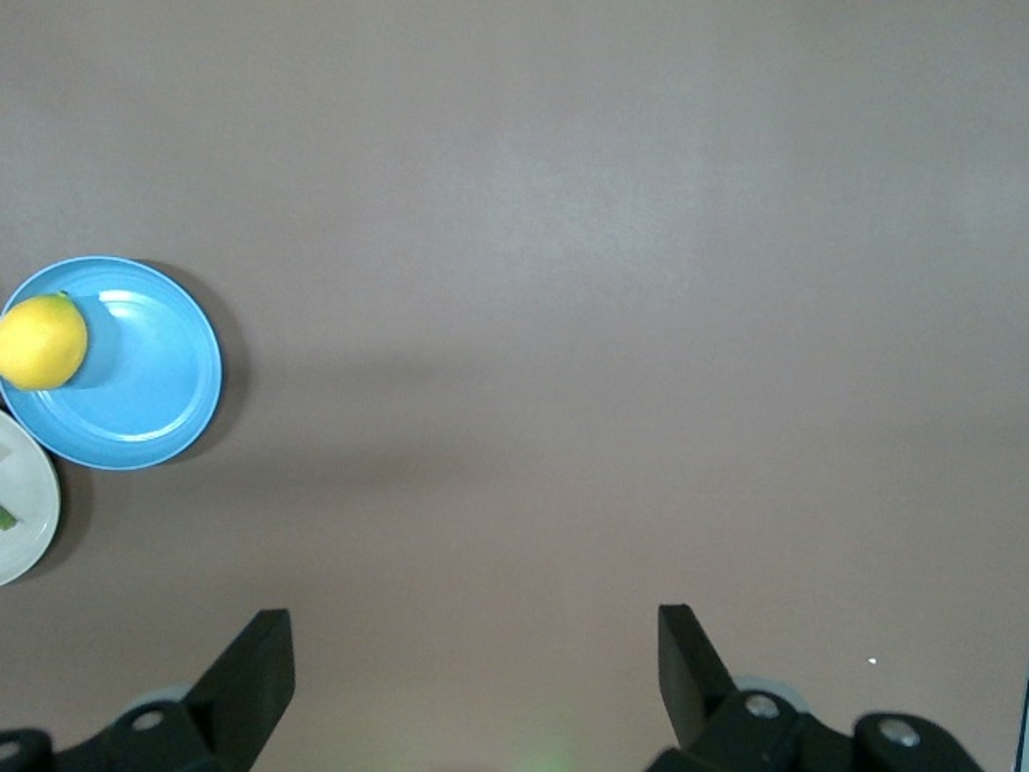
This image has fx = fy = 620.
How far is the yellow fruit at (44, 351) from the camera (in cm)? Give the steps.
Actual size: about 7.9 cm
Opposite edges: (44, 295), (44, 388)
Size in the image = 388 - 295 = 93 px
Distance from the camera = focal length * actual size / size in the image = 620 * 7.9 / 93 = 52.7 cm
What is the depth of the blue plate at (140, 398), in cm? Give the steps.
Actual size: about 19.6 cm
Opposite edges: (106, 468), (116, 258)
Size in the image = sqrt((116 - 106)^2 + (468 - 258)^2) = 210 px
Distance from the camera = focal length * actual size / size in the image = 620 * 19.6 / 210 = 57.9 cm
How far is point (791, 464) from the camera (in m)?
0.649
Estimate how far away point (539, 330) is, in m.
0.610
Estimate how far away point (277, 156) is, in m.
0.569
